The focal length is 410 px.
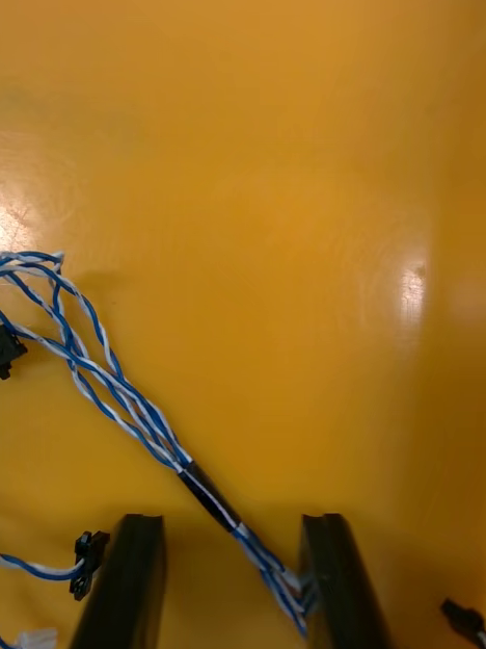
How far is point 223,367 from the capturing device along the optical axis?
10.5cm

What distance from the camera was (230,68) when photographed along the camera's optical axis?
107mm

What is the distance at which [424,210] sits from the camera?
0.109 m

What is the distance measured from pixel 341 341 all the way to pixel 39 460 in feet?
0.269

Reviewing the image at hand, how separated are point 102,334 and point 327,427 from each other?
6.2 centimetres

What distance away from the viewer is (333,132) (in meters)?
0.108

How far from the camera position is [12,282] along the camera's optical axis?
0.330 ft

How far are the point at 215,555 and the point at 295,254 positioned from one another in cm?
8.0

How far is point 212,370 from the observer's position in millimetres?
104

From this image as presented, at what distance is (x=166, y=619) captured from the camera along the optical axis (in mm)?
102

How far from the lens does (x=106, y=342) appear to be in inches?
3.99

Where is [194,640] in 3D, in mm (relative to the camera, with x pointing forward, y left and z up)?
(103, 12, -81)

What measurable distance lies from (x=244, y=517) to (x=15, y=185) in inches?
4.04

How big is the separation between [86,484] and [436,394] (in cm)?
9.3

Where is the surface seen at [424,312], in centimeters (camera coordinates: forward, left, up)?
(10.8, -4.8, 0.3)

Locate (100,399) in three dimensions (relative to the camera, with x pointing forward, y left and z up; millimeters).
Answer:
(102, 36, -19)

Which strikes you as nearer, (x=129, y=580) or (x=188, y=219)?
(x=129, y=580)

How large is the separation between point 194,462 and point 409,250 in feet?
0.256

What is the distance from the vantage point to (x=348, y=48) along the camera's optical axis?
10.9 cm

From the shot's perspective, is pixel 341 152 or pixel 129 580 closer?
pixel 129 580
